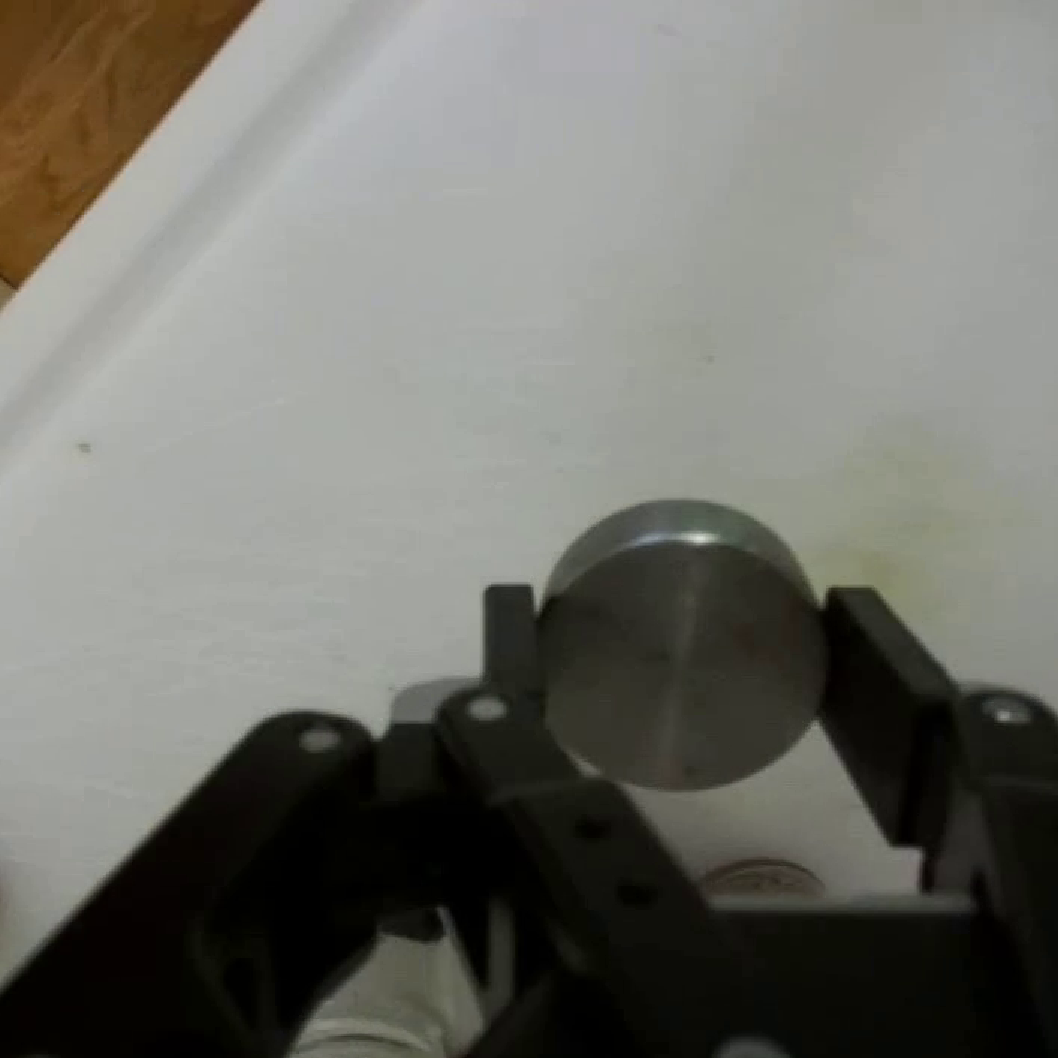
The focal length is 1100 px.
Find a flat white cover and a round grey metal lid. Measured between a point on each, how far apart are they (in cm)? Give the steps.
Flat white cover: pixel (332, 451), depth: about 22.9 cm
Round grey metal lid: pixel (686, 672), depth: about 15.9 cm
Offset in the image plane: about 7.1 cm
Depth offset = 22.9 - 15.9 = 7.0 cm
Distance = sqrt(offset in the image plane^2 + depth offset^2) = sqrt(7.1^2 + 7.0^2) = 10.0 cm
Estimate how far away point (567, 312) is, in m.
0.221
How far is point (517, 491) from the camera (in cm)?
23.5
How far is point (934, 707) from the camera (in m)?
0.131
